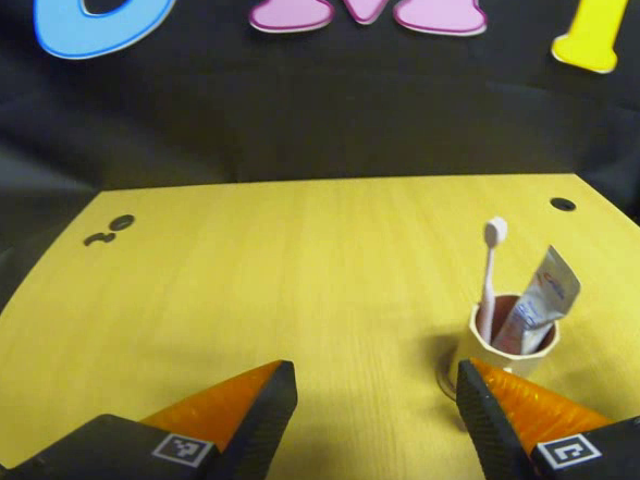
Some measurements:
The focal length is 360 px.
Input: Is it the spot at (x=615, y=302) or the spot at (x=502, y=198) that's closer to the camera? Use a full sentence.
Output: Out of the spot at (x=615, y=302) and the spot at (x=502, y=198), closest to the camera is the spot at (x=615, y=302).
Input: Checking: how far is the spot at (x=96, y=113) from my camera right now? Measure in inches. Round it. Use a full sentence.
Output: The z-distance from the camera to the spot at (x=96, y=113) is 19 inches.
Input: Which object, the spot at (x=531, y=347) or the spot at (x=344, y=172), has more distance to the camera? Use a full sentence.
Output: Out of the spot at (x=531, y=347) and the spot at (x=344, y=172), the one further from the camera is the spot at (x=344, y=172).
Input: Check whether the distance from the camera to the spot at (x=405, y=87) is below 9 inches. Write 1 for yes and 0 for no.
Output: 0
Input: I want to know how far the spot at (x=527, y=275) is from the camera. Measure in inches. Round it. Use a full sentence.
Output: The z-distance from the camera to the spot at (x=527, y=275) is 16 inches.
